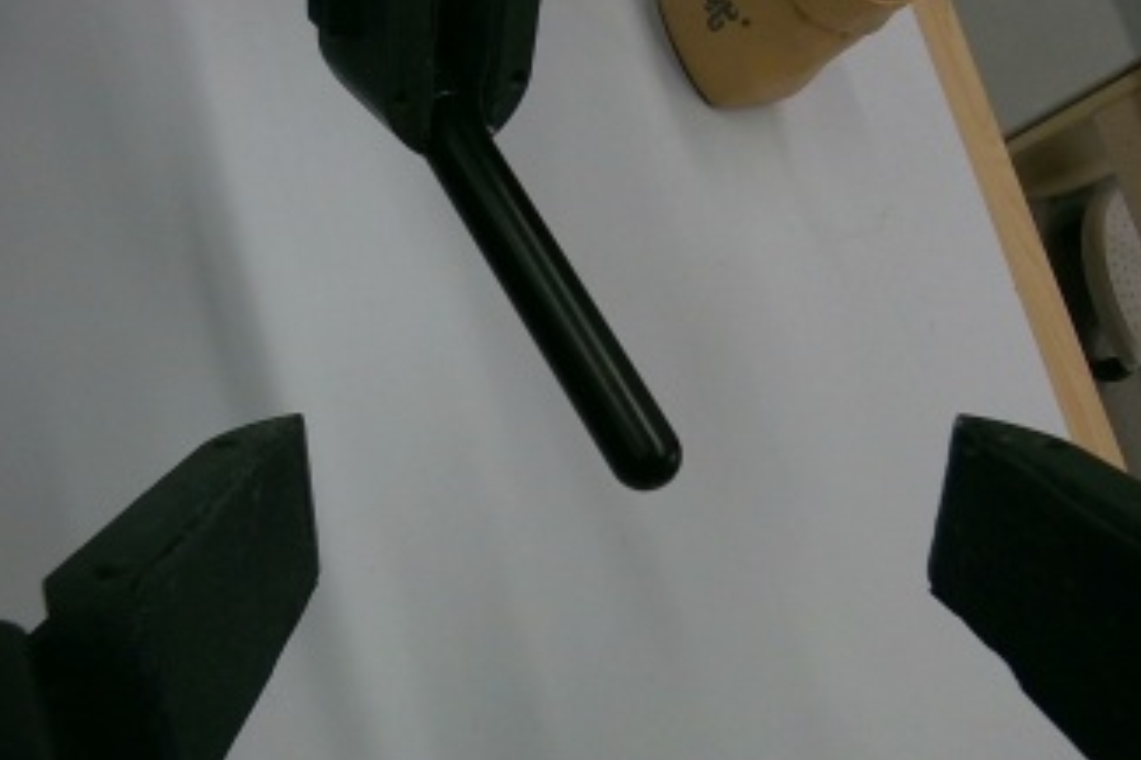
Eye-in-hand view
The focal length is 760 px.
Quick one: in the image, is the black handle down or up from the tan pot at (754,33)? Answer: Down
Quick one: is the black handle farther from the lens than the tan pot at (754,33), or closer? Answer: Closer
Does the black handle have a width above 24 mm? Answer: No
